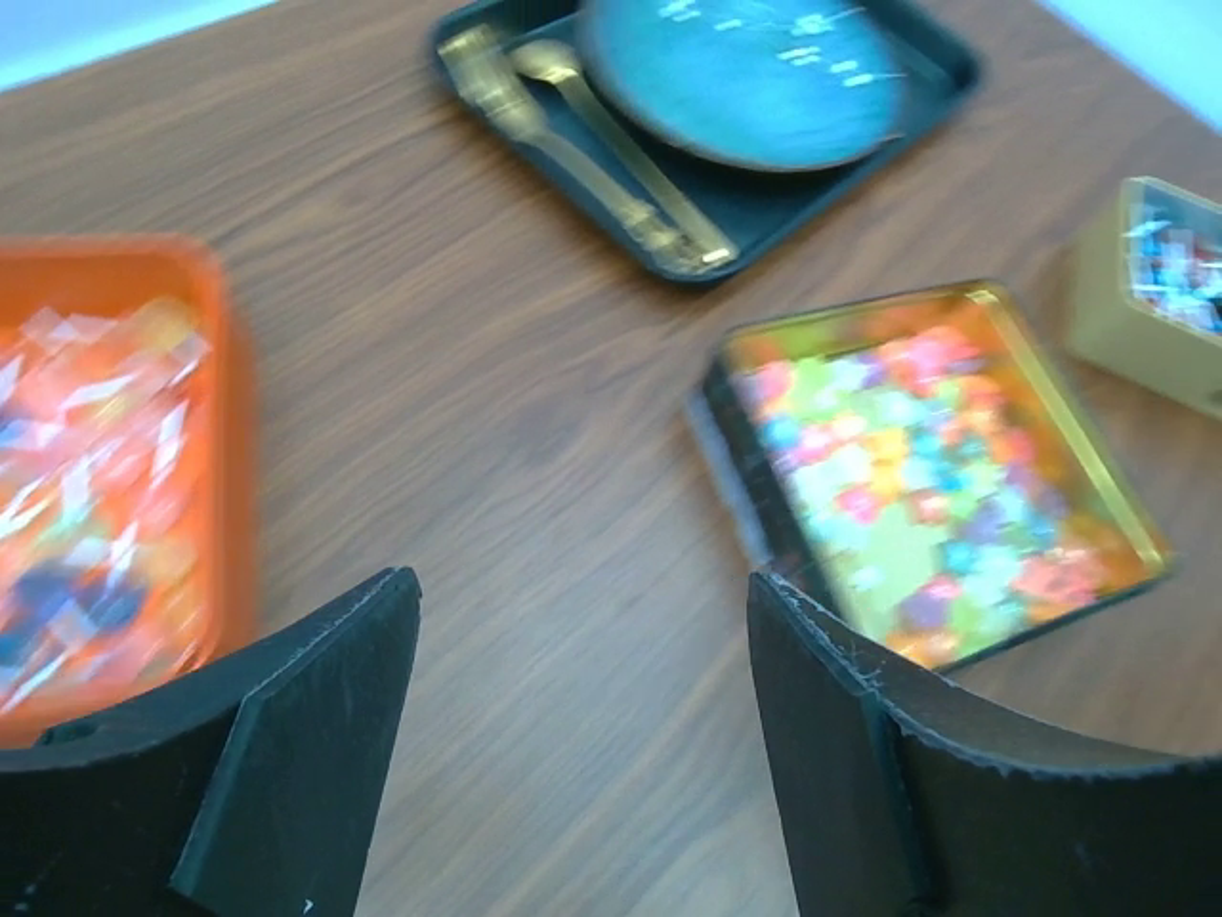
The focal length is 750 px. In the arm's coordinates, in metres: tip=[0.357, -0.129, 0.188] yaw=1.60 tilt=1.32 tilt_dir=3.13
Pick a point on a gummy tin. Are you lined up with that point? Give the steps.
Gummy tin: at (905, 459)
Spot straight below the gripper: (536, 720)
Gap right in the picture ~ 0.183 m
Gap up in the picture ~ 0.131 m
Picture right, in the arm's axes = (cos(yaw), sin(yaw)) = (cos(1.60), sin(1.60)) = (-0.029, 1.000)
Picture up, in the arm's axes = (-sin(yaw), cos(yaw)) = (-1.000, -0.029)
Move = gap right * picture right + gap up * picture up = 0.183 * (-0.029, 1.000) + 0.131 * (-1.000, -0.029) = (-0.136, 0.179) m
Goal = tip + move = (0.357, -0.129) + (-0.136, 0.179) = (0.221, 0.050) m
Distance to move = sqrt((-0.136)**2 + 0.179**2) = 0.225 m
Lined up (within 0.02 m)? 0.225 >= 0.02, so no
